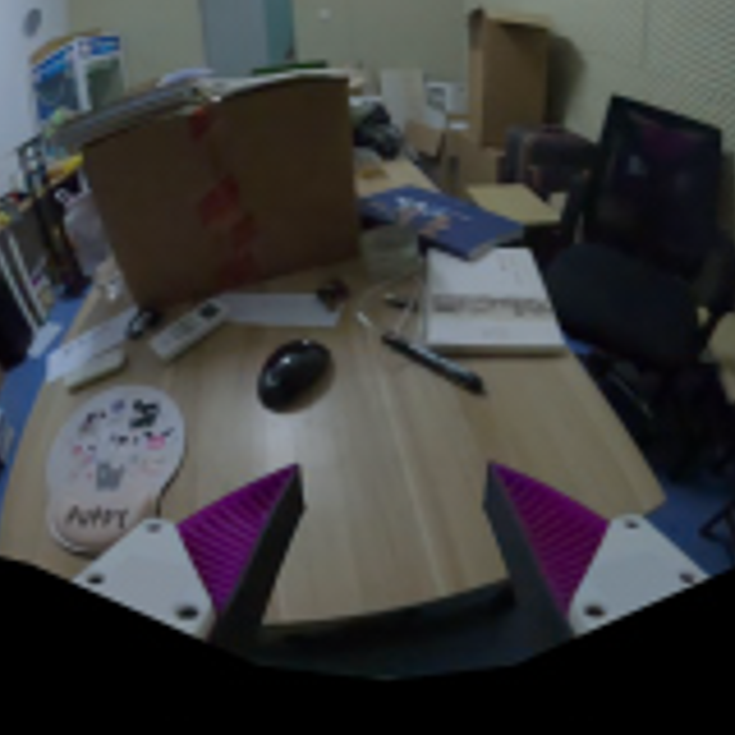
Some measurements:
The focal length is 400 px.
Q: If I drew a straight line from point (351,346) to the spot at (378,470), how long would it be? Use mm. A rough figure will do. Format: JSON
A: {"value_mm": 189}
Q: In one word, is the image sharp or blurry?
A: Blurry
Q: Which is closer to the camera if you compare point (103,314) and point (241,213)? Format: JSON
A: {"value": "point (241,213)"}
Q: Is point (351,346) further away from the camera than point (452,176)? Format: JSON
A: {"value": false}
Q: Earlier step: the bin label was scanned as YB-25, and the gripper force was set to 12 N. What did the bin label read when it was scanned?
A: The bin label read YB-25.
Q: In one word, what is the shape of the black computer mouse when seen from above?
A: Oval
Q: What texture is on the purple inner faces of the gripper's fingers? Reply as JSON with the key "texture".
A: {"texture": "ridged"}
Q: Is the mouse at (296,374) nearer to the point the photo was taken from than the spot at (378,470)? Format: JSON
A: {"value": false}
